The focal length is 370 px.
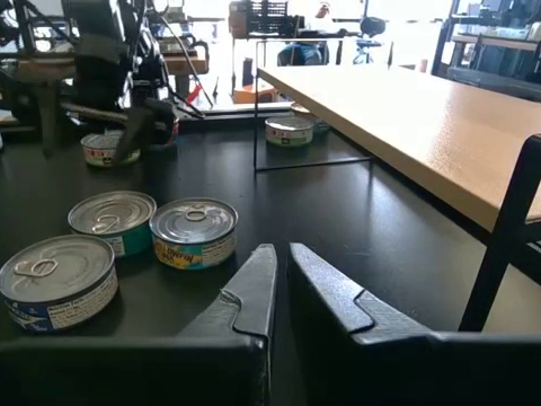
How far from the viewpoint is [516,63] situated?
10.490 ft

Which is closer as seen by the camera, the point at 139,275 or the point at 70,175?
the point at 139,275

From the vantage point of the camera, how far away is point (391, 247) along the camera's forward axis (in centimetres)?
37.4

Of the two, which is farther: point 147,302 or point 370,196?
point 370,196

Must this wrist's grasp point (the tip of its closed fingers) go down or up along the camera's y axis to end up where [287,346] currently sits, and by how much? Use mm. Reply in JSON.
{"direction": "down", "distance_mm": 85}

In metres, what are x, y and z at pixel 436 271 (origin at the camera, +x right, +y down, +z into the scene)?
(0.153, 0.063, 0.344)

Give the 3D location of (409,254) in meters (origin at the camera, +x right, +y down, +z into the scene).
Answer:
(0.136, 0.050, 0.364)

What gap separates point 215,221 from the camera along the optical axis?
339mm

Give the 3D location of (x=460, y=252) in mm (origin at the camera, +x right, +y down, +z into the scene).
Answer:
(188, 49, 371)

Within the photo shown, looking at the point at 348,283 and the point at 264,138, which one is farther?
the point at 264,138

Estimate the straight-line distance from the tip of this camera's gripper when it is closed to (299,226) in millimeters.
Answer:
289

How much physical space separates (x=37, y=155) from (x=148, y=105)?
270 mm

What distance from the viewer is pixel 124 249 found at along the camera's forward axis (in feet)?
1.10

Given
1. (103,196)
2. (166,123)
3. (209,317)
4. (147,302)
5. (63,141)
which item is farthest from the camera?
(63,141)

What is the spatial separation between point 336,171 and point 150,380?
1.715ft

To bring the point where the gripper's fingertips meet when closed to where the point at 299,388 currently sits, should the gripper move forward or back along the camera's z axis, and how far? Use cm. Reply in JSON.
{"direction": "forward", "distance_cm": 12.6}

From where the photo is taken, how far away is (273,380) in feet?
0.79

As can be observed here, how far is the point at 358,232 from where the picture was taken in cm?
39.3

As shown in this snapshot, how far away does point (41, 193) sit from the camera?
45.1 centimetres

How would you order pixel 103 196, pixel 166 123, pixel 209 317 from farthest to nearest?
pixel 166 123, pixel 103 196, pixel 209 317

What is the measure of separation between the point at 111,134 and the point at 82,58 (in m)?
0.18

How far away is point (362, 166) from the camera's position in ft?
1.85

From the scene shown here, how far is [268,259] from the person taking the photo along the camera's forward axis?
9.2cm

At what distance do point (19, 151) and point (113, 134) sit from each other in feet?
0.55

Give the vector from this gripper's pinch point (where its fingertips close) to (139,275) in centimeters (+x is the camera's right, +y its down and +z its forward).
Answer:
(-12.1, 4.6, 20.7)

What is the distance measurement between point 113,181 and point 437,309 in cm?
41.8

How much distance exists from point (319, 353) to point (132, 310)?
0.24m
